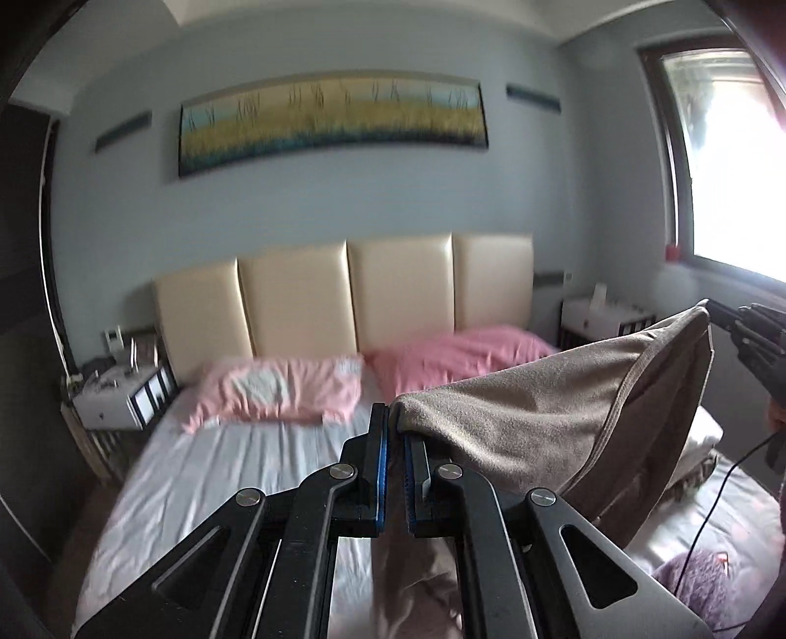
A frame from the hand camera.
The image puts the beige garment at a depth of 12.2 cm.
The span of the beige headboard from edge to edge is 47.5 cm.
